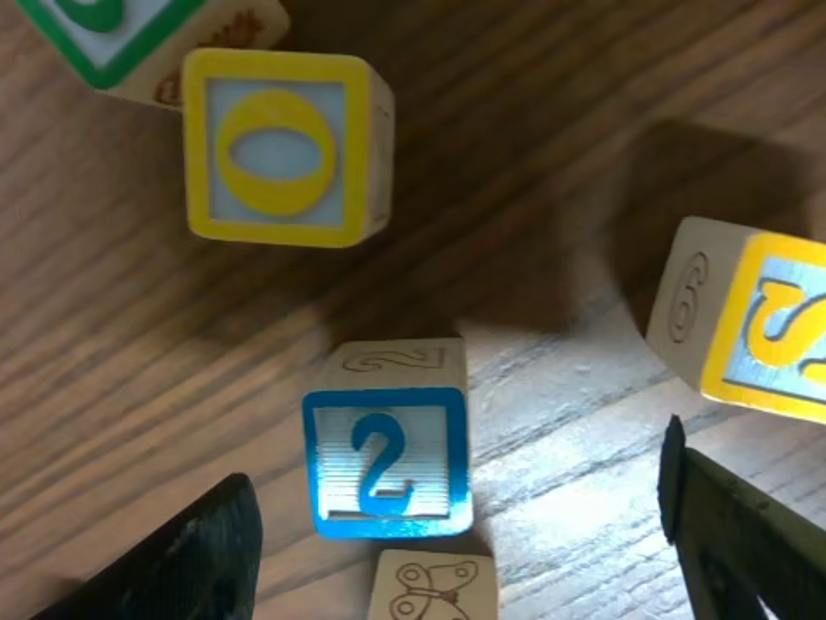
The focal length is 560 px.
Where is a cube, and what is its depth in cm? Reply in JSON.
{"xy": [386, 403], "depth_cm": 9.9}
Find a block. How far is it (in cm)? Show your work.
Location: (783, 309)
Opposite edges: (760, 409), (799, 239)
Size in pixels = √((799 - 760)² + (409 - 239)²) = 174 px
True size ≈ 3.0 cm
Depth = focal length · true size / size in pixels = 560 · 3.0 / 174 = 9.7 cm
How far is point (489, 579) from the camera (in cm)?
13.2
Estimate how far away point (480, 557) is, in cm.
13.9
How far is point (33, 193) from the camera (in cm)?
12.3
